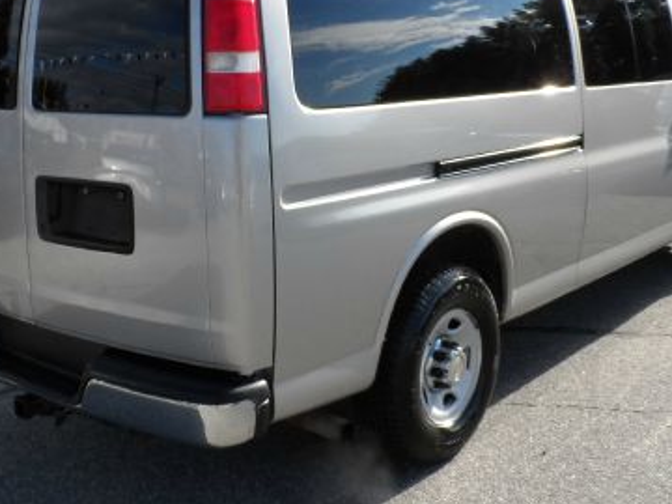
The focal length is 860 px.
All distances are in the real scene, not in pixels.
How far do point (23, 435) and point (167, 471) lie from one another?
76 centimetres

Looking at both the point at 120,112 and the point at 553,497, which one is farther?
the point at 553,497

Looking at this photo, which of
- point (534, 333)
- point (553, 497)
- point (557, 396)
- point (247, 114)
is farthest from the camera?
point (534, 333)

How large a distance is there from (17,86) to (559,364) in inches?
122

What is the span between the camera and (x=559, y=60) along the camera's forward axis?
3.98 meters

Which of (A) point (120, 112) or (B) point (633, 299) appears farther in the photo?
(B) point (633, 299)

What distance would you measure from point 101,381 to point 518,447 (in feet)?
6.11

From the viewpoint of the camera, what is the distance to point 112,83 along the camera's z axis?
9.06 feet

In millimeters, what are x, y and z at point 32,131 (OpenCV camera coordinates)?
(-1065, -423, 2967)

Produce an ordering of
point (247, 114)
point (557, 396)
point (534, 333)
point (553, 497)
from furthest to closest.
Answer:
point (534, 333) > point (557, 396) > point (553, 497) > point (247, 114)

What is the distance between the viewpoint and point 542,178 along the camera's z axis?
12.8 ft

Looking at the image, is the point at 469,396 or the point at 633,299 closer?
the point at 469,396

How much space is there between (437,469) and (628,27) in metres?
2.64

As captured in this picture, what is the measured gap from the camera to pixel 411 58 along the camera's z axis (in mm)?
3175

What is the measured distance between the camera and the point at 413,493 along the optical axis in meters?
3.36

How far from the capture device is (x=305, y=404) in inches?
114

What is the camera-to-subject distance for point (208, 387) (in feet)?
8.70

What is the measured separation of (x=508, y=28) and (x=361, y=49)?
3.31ft

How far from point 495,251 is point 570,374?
1154mm

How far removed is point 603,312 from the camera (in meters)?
5.53

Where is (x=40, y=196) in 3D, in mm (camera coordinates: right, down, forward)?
(-1043, -195, 2991)

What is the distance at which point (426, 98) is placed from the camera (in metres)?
3.21

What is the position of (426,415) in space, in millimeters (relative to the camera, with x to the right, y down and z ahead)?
(353, 638, 3407)
